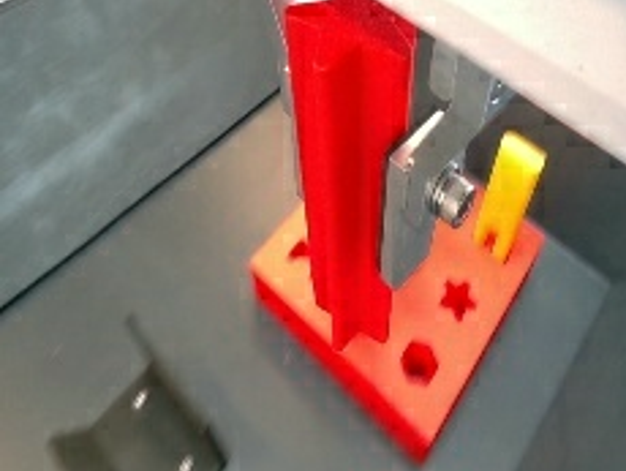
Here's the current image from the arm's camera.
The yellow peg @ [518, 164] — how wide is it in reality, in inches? 1.5 in
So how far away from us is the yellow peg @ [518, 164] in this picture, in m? 0.381 m
